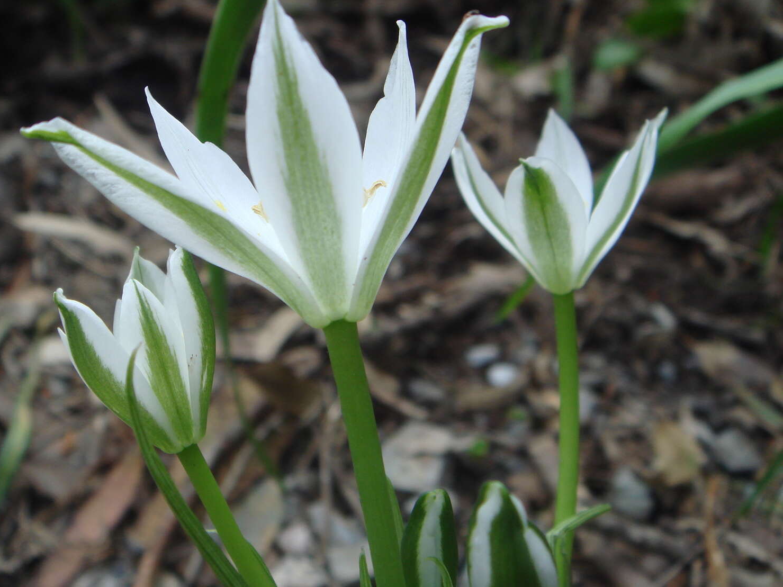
**Question:** Tell me the distance from the viewpoint to the white flower at column 295, row 171. Roughly is fine.
**Answer:** ~8 centimeters

**Question:** How far would I have to move to get from the white flower at column 295, row 171 to the white-and-green striped bud at column 558, row 204 in a straight line? Roughly is fine.
**Answer:** ~3 centimeters

**Question:** Which is at less depth: the flower bud at column 158, row 346 or the small pebble at column 631, row 495?
**Answer:** The flower bud

**Question:** Estimate the real-world distance between the white petal at column 305, row 157 and the small pebble at column 631, row 495. Roughly is fine.
**Answer:** ~9 centimeters

**Question:** Pick the nearer of the surface at column 752, row 416 and the white-and-green striped bud at column 558, row 204.
**Answer:** The white-and-green striped bud at column 558, row 204

**Question:** Camera-to-surface at column 429, row 436 range? Roughly is fine.
**Answer:** ~17 centimeters

**Question:** Looking at this photo, what's the depth of the white petal at column 305, row 157? Roughly is fine.
**Answer:** ~8 centimeters

